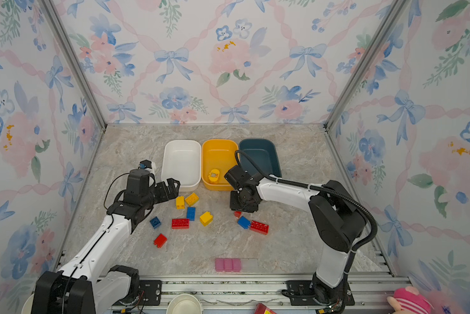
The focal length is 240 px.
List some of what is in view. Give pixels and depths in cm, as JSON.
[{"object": "red long brick", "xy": [258, 227], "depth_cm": 88.5}, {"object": "blue brick", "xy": [243, 222], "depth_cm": 90.3}, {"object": "blue small brick", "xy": [155, 222], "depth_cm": 88.5}, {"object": "yellow brick studs up", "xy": [193, 198], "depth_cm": 95.6}, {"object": "yellow brick", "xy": [207, 218], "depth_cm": 89.2}, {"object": "red small brick", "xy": [160, 240], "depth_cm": 86.2}]
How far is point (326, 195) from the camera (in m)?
0.54
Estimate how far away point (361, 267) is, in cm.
80.8
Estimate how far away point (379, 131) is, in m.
0.93
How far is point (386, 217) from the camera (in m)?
0.88
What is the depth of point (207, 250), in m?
0.84
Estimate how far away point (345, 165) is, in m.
1.13
